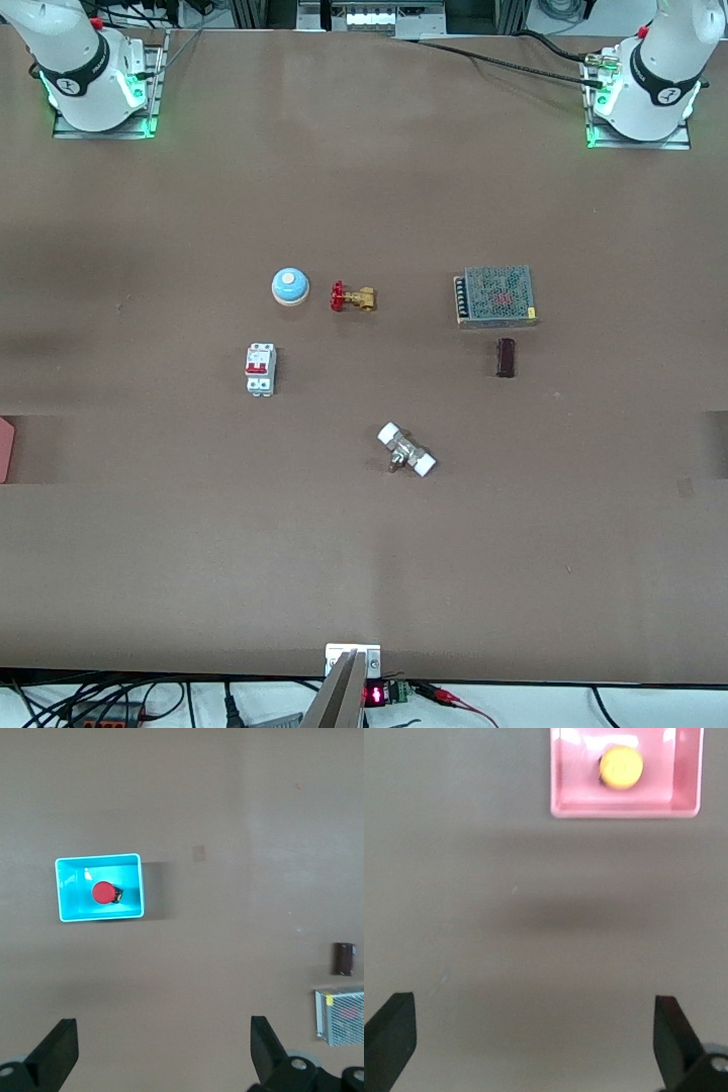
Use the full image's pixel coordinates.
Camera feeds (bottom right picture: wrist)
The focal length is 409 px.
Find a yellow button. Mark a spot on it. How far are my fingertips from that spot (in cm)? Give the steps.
Where the fingertips would meet: pixel (538, 1005), depth ≈ 16.4 cm
Yellow button: pixel (622, 767), depth ≈ 37.1 cm
Ahead = object depth − fingertip depth = 37.1 − 16.4 = 20.7 cm
Right of the fingertips ≈ 6.2 cm
Down from the fingertips ≈ -14.2 cm
Straight-line distance = √(ahead² + right² + down²) = √(20.7² + 6.2² + (-14.2)²) = 25.9 cm
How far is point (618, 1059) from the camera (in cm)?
53.1
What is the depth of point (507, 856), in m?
0.476
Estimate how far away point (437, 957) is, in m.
0.500
